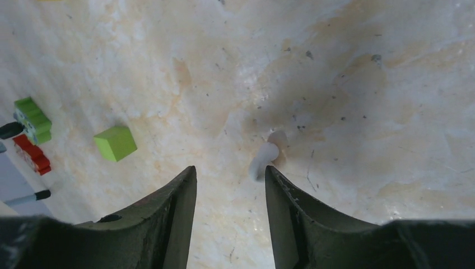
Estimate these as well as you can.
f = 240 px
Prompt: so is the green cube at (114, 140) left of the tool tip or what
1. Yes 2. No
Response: 1

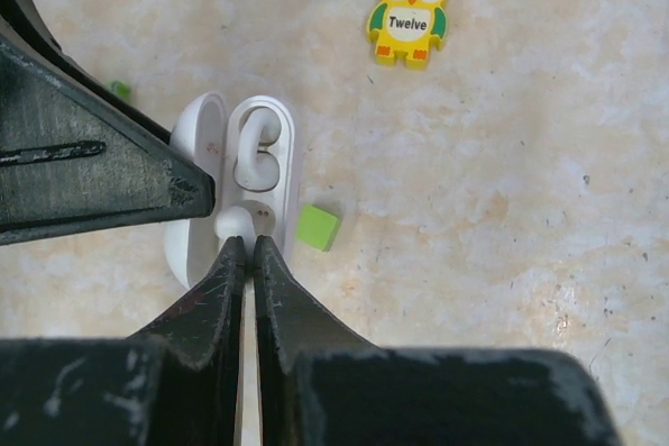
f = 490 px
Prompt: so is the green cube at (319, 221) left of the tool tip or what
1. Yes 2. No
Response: 2

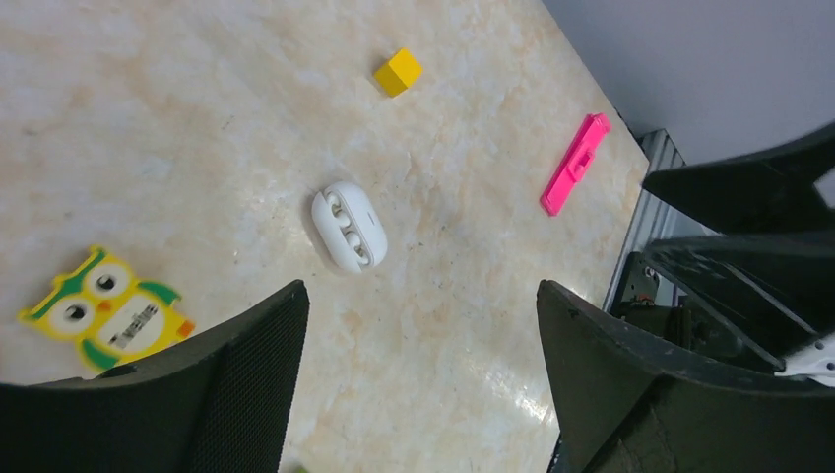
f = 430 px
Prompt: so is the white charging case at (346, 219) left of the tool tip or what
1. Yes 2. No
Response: 1

